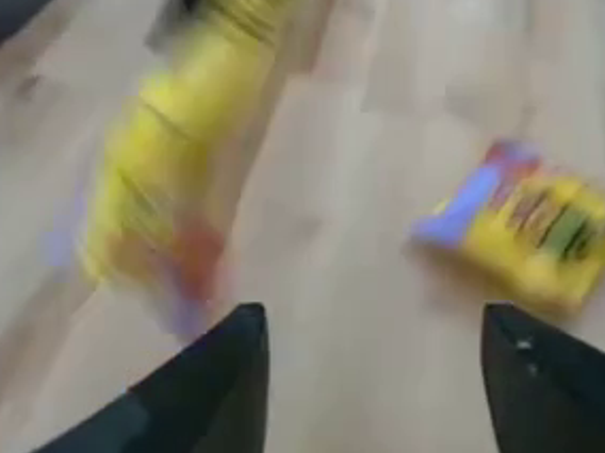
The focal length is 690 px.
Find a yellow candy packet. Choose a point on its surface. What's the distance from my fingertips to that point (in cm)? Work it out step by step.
Where the fingertips would meet: at (379, 333), depth ≈ 11.0 cm
Yellow candy packet: at (529, 224), depth ≈ 29.2 cm
Forward = object depth - fingertip depth = 29.2 - 11.0 = 18.2 cm
Right of the fingertips ≈ 8.1 cm
Down from the fingertips ≈ -1.4 cm
Distance = √(forward² + right² + down²) = √(18.2² + 8.1² + (-1.4)²) = 20.0 cm
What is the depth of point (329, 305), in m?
0.278
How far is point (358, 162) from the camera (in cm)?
33.8
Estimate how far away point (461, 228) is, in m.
0.296
